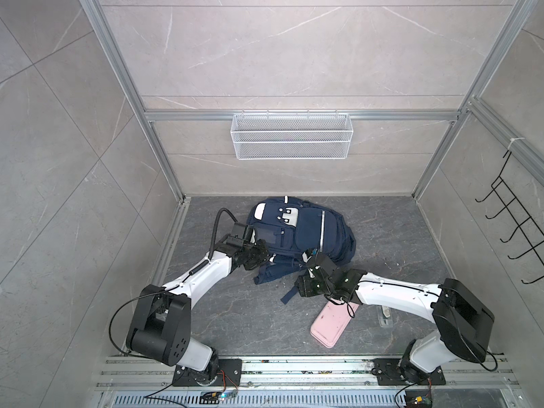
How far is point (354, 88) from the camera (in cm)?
87.4
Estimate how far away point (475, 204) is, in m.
0.843
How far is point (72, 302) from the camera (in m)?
0.652
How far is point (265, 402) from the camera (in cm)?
70.8
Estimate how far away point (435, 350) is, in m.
0.550
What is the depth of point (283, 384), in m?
0.741
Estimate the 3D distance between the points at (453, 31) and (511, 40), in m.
0.171
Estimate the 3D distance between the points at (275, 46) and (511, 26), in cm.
69.6
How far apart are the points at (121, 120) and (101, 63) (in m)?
0.163
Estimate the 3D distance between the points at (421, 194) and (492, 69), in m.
0.571
